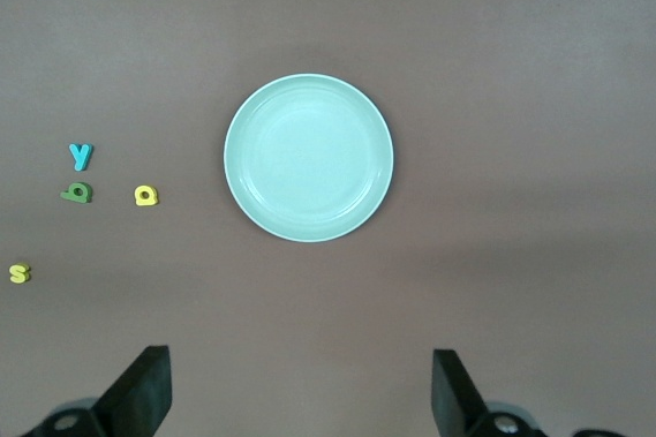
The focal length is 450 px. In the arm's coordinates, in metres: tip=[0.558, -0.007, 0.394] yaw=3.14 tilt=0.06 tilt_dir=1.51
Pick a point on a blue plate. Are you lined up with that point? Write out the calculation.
Blue plate: at (307, 143)
Spot straight below the gripper: (324, 188)
Error right in the picture ≈ -0.019 m
Error up in the picture ≈ 0.055 m
Picture right, in the arm's axes = (cos(yaw), sin(yaw)) = (cos(3.14), sin(3.14)) = (-1.000, 0.002)
Picture up, in the arm's axes = (-sin(yaw), cos(yaw)) = (-0.002, -1.000)
Move = error right * picture right + error up * picture up = -0.019 * (-1.000, 0.002) + 0.055 * (-0.002, -1.000) = (0.019, -0.055) m
Goal = tip + move = (0.558, -0.007) + (0.019, -0.055) = (0.577, -0.062) m
Length of the move = sqrt(0.019^2 + (-0.055)^2) = 0.058 m
Lined up (within 0.02 m)? 0.058 >= 0.02, so no
